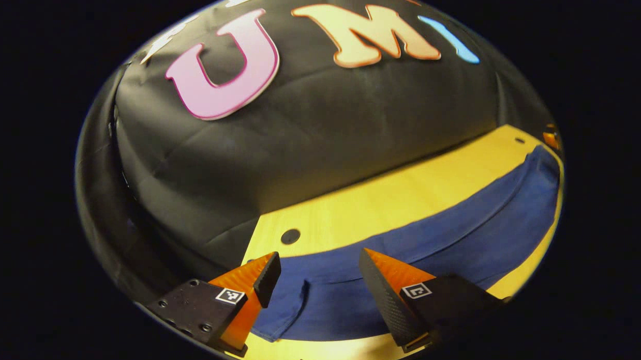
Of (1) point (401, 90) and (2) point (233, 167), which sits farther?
(2) point (233, 167)

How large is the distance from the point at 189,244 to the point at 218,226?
22.0 centimetres

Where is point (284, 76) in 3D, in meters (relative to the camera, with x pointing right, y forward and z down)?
(-0.071, 0.272, -0.243)

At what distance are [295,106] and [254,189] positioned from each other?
11.07 inches

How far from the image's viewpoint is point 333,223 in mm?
376

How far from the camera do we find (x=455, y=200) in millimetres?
272

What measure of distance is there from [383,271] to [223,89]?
0.44 metres

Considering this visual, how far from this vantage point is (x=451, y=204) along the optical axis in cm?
26.8

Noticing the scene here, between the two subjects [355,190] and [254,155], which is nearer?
[254,155]

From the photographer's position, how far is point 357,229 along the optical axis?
1.095 ft

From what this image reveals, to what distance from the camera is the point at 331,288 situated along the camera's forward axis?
0.21 m

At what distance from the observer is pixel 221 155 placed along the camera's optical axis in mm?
366

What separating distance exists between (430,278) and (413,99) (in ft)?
1.37

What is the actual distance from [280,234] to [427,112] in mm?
541

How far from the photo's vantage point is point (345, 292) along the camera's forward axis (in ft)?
0.65

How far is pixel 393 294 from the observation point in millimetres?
65

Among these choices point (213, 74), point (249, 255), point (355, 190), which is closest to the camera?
point (213, 74)

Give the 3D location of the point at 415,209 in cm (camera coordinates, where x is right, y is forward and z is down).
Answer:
(20.5, 31.1, 7.1)

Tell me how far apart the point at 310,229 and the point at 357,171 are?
21.2 cm

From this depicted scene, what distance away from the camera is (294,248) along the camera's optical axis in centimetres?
34.4

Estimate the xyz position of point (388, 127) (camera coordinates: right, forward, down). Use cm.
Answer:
(16.6, 36.1, -14.6)

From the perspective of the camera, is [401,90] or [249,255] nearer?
[401,90]

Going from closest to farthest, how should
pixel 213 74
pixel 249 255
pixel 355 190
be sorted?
1. pixel 213 74
2. pixel 249 255
3. pixel 355 190
